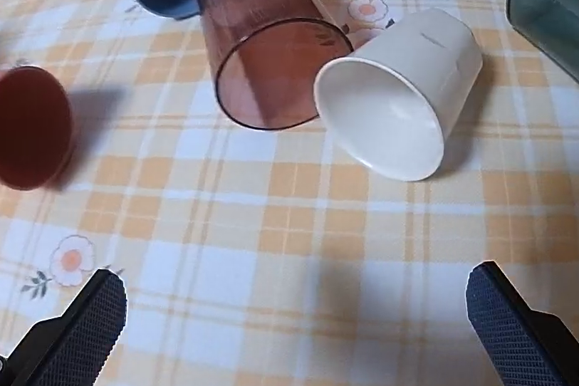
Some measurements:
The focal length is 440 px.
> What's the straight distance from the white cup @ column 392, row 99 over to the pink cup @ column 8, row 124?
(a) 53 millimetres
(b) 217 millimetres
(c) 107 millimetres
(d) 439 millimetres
(b)
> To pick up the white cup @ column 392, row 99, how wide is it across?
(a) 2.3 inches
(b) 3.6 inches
(a)
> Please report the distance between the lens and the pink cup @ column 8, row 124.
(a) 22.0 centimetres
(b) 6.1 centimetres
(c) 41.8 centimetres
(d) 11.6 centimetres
(a)
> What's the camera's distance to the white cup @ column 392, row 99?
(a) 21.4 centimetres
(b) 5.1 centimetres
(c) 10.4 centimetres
(a)
